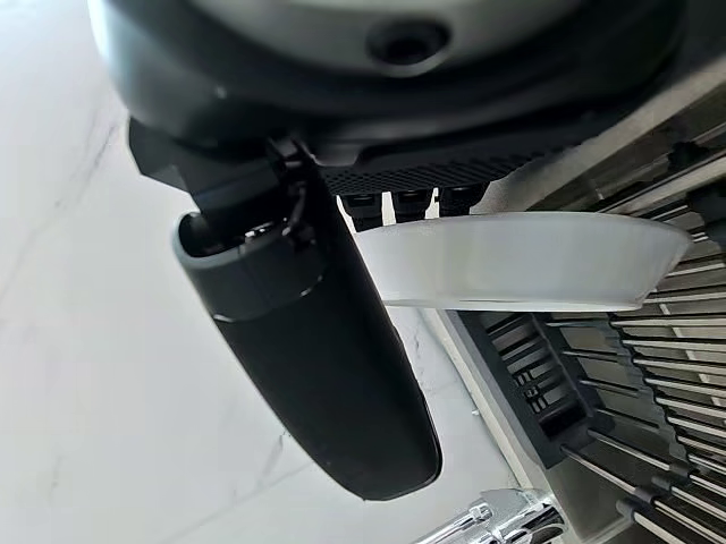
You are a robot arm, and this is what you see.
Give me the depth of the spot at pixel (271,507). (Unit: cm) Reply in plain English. Relative to the camera, the spot at pixel (271,507) sits at a depth of 45.1 centimetres.
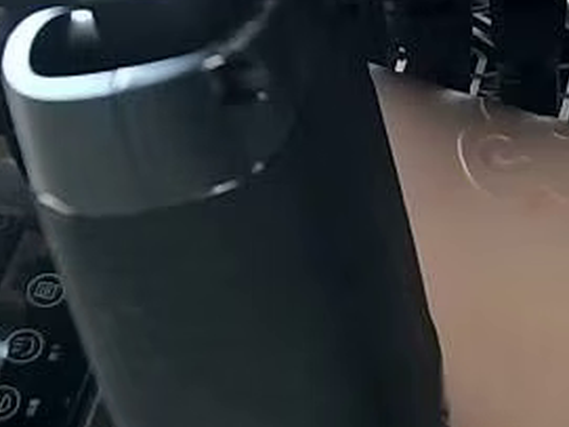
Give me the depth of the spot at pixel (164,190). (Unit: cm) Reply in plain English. Relative to the camera, the spot at pixel (164,190) sits at a depth of 6.0 centimetres.
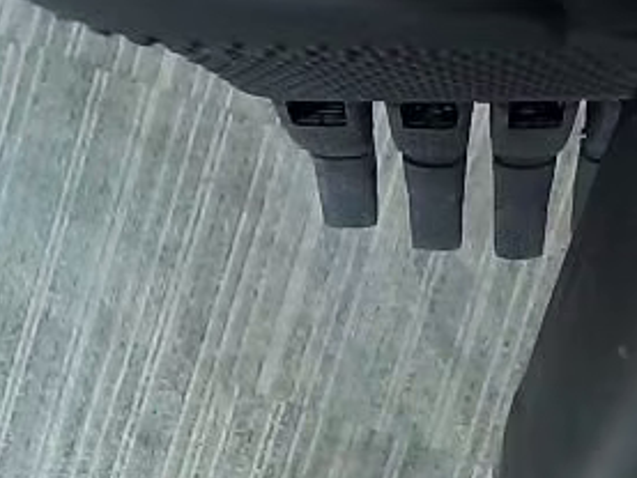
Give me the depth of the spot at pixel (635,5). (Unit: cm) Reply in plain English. Relative to the camera, the spot at pixel (635,5) sits at a depth of 5.6 centimetres.
